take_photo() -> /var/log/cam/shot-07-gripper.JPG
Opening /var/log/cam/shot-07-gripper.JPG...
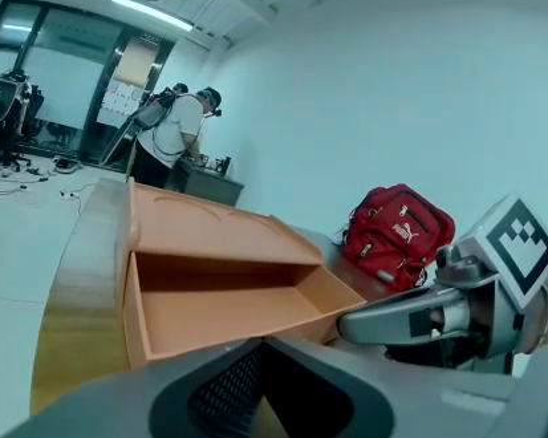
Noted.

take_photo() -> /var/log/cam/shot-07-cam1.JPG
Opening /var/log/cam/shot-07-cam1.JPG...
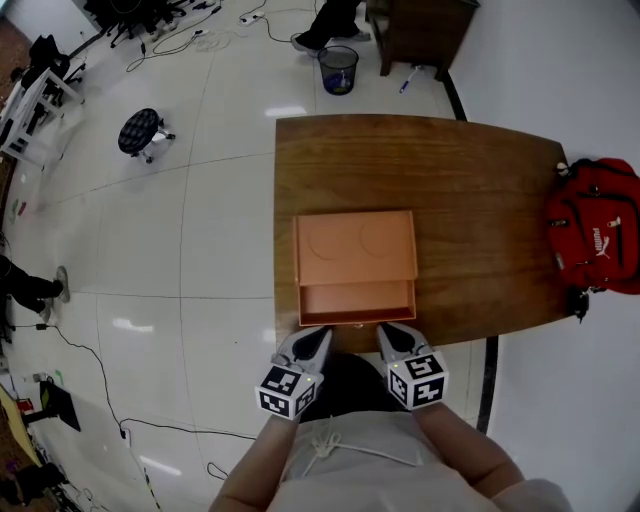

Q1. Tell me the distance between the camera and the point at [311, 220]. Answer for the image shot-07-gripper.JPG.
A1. 1.20 m.

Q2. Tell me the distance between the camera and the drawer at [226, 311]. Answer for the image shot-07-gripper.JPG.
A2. 0.19 m.

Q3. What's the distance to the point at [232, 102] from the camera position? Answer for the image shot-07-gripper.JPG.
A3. 2.22 m.

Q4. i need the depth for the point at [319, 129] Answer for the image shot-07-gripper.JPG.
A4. 1.28 m.

